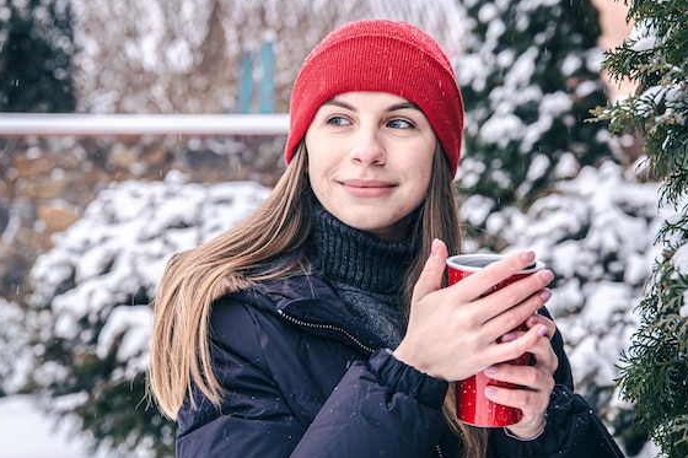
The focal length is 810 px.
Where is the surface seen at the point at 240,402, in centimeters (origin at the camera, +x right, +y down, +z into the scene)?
(-18, 30, 138)

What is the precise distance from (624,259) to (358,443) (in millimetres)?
2901

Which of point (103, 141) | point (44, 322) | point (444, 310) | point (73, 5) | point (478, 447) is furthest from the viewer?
point (73, 5)

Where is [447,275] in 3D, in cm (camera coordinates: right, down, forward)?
(17, 8, 133)

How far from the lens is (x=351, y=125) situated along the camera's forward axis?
163cm

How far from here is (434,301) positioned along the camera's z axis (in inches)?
49.1

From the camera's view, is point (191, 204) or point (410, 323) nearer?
point (410, 323)

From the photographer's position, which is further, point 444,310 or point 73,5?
point 73,5

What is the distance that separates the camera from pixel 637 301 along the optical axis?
3551 millimetres

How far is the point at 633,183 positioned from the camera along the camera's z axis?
13.4ft

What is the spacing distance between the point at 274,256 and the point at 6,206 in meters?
5.55

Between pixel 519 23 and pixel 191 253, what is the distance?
144 inches

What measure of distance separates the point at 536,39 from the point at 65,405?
339 cm

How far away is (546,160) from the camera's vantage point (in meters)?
4.59

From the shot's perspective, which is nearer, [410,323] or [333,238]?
[410,323]

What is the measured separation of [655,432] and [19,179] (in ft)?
20.3

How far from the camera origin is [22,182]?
21.5 ft

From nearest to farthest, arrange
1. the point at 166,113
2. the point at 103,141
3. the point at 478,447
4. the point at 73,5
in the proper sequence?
the point at 478,447 → the point at 103,141 → the point at 73,5 → the point at 166,113

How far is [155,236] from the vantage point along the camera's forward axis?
4.50 meters

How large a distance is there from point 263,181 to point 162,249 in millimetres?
2181

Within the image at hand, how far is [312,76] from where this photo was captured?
1733mm

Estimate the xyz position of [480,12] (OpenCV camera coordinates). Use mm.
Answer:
(854, -1348, 5031)

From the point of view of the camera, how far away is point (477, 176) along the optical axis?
4.81 metres
